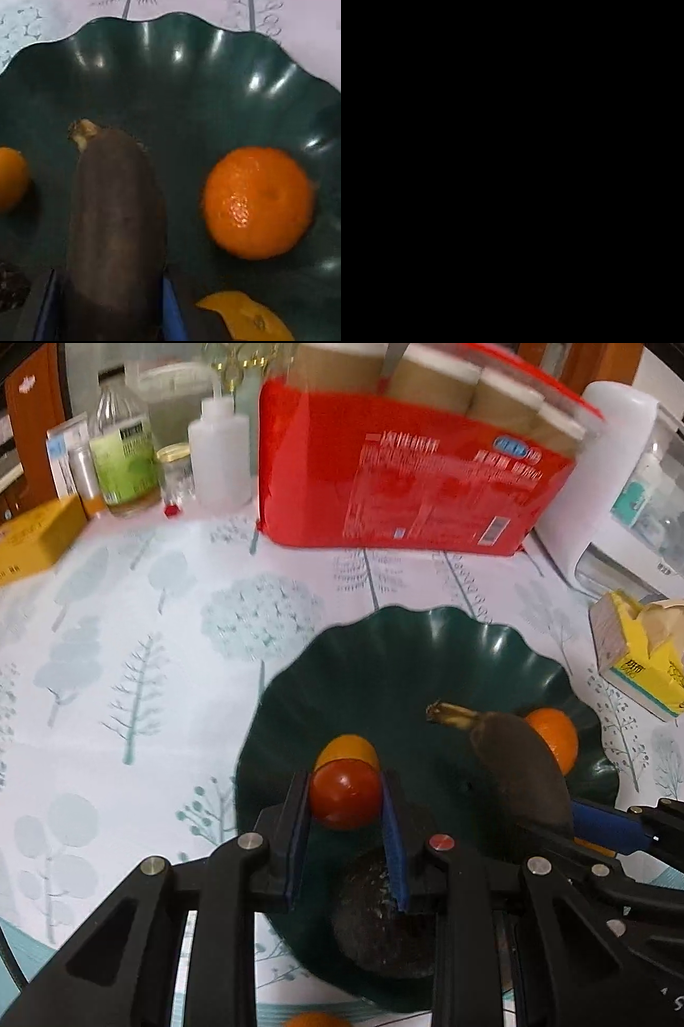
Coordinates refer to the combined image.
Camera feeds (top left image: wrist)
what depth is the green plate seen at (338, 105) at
Maybe 0.166 metres.
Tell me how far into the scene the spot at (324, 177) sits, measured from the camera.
0.165 metres or so.
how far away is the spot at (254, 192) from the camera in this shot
About 0.141 metres from the camera.
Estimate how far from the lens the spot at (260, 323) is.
I'd estimate 0.115 metres.
